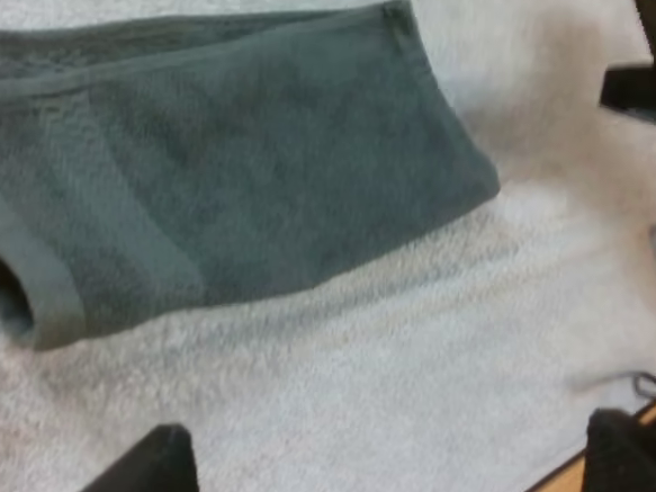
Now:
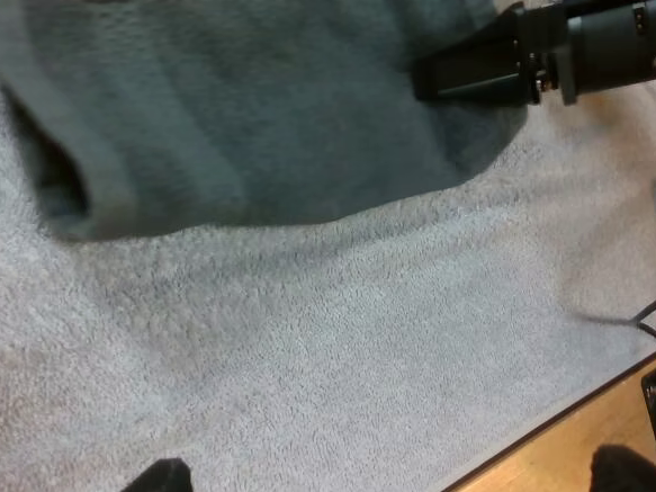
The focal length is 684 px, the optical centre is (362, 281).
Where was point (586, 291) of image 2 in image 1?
[588, 339]
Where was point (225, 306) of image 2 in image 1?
[233, 372]
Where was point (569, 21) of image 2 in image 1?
moved
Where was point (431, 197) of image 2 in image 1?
[430, 253]
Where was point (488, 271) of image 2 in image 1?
[491, 324]
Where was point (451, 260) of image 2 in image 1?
[454, 315]
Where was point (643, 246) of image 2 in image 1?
[643, 291]
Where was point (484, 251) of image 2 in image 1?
[486, 304]
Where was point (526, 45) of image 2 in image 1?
moved
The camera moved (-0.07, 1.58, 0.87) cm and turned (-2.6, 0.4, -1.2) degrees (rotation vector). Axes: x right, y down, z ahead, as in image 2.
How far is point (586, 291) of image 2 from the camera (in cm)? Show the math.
In image 1: (588, 339)
Lens distortion: small
Without the rotation = (588, 339) rotated by (2.6, -0.4, 1.2) degrees = (581, 312)
Disparity in y = 312 − 291 = 21 px
Pixels from centre = 312 − 281 = 31 px
Depth = (focal length × move down − pixels from centre × move ahead) / disparity = (684 × 1.58 − 31 × 0.87) / 21 = (1080.72 − 26.97) / 21 = 1053.75 / 21 = 50.2 cm
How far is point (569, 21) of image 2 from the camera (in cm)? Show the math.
In image 1: it moved, so can't triangulate
Depth by eye ≈ 35.1 cm
